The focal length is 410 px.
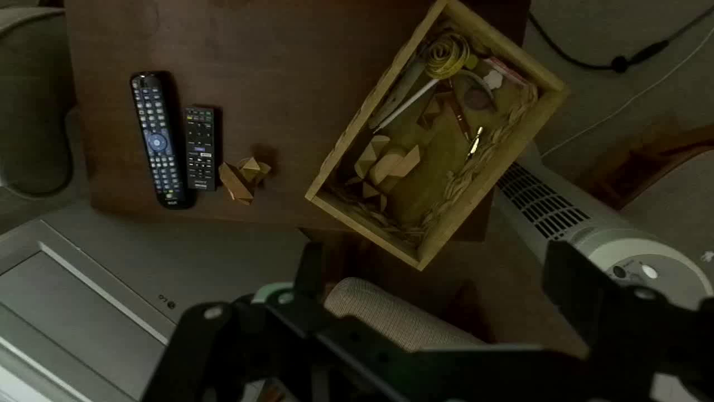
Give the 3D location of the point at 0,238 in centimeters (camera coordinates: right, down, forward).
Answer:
(-51.6, 5.0, 58.9)

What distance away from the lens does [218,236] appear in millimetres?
923

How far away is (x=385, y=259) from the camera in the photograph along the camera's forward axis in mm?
1345

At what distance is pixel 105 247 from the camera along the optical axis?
0.688 m

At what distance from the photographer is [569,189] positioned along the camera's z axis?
28.97 inches

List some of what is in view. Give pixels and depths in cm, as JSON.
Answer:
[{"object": "tower", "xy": [535, 185], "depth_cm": 80.1}, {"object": "dark table", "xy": [251, 67], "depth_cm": 59.7}]

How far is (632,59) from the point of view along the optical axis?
109.7 centimetres

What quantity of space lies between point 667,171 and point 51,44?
117.0 centimetres

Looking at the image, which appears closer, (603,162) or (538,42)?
(538,42)

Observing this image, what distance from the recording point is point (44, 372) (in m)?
0.527

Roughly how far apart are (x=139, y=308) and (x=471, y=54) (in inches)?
25.18

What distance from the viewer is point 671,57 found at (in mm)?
1096

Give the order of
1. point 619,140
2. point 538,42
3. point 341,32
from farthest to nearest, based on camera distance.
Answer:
point 619,140
point 538,42
point 341,32

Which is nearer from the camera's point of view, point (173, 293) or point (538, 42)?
point (173, 293)

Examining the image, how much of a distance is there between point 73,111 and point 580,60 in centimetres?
118.4

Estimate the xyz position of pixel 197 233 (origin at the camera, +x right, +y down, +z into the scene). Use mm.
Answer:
(-349, 63, 881)

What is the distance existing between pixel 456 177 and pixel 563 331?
107.9 centimetres

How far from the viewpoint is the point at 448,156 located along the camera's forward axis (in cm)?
63.1
